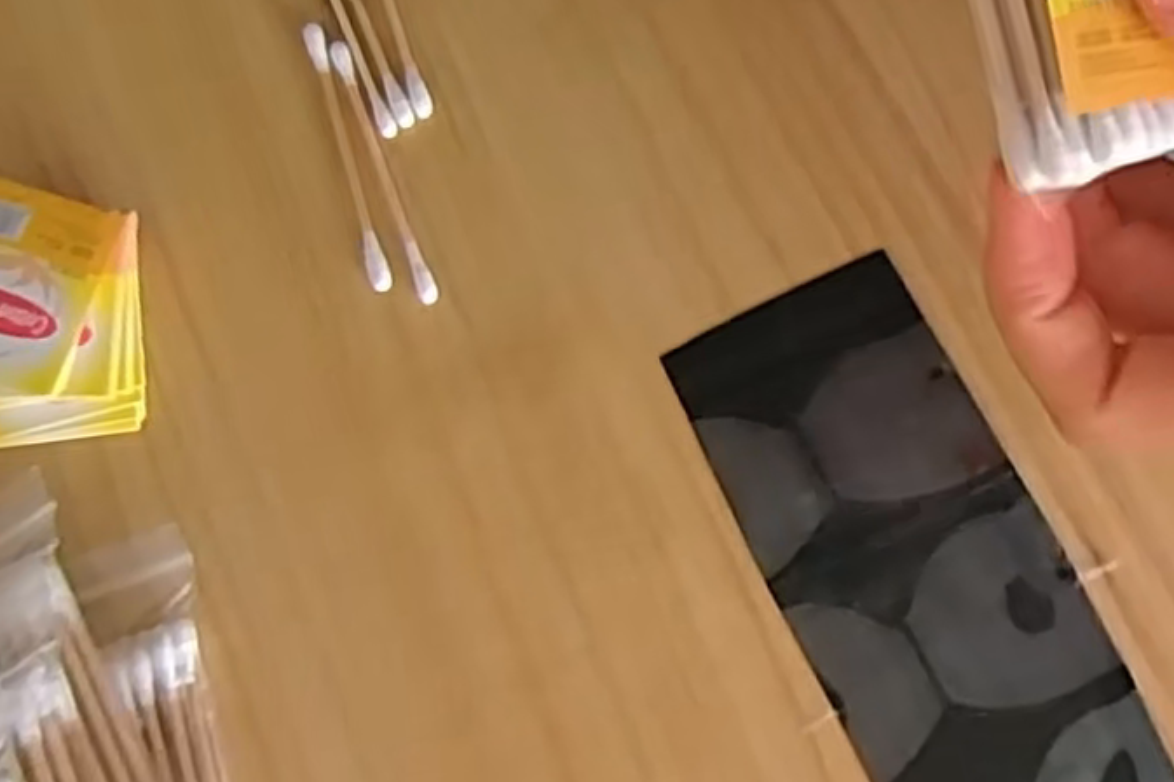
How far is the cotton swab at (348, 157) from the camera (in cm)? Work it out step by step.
Endpoints: (309, 23), (384, 293)
Physical size ≈ 6.9 cm
Size in the image = sqrt((384 - 309)^2 + (293 - 23)^2) = 280 px
Focal length ≈ 1170 px
Depth = focal length * physical size / size in the image = 1170 * 6.9 / 280 = 28.8 cm
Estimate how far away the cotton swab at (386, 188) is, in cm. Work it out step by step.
Endpoints: (332, 40), (433, 306)
Physical size ≈ 7.0 cm
Size in the image = sqrt((433 - 332)^2 + (306 - 40)^2) = 285 px
Depth = focal length * physical size / size in the image = 1170 * 7.0 / 285 = 28.7 cm
